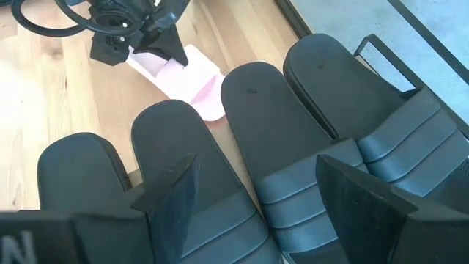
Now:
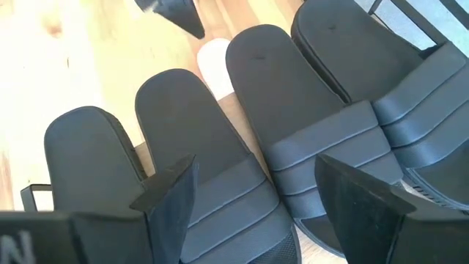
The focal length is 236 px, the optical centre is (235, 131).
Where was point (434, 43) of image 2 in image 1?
[413, 86]
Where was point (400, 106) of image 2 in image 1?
[383, 145]
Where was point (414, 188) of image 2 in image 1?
hidden
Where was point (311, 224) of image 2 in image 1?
[299, 259]
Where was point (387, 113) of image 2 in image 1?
[371, 151]
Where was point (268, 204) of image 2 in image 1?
[258, 237]
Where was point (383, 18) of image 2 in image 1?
[368, 60]
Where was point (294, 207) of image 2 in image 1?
[283, 241]
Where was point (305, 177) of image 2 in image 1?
[295, 210]
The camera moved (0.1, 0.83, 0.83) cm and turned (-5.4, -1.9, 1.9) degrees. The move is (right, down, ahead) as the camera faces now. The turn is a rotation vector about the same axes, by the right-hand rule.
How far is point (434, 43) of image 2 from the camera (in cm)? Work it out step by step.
Match in image 1: (413, 86)
Lens distortion: small
Corrected for the turn = (413, 86) rotated by (5.4, 1.9, -1.9) degrees = (428, 55)
Disparity in y = 55 − 43 = 12 px
Pixels from centre = 55 − 131 = -76 px
Depth = (focal length × move down − pixels from centre × move ahead) / disparity = (236 × 0.83 − (-76) × 0.83) / 12 = (195.88 − (-63.08)) / 12 = 258.96 / 12 = 21.6 cm
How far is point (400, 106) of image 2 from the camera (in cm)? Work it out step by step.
Match in image 1: (383, 145)
Lens distortion: small
Corrected for the turn = (383, 145) rotated by (5.4, 1.9, -1.9) degrees = (394, 118)
Disparity in y = 118 − 106 = 12 px
Pixels from centre = 118 − 131 = -13 px
Depth = (focal length × move down − pixels from centre × move ahead) / disparity = (236 × 0.83 − (-13) × 0.83) / 12 = (195.88 − (-10.79)) / 12 = 206.67 / 12 = 17.2 cm
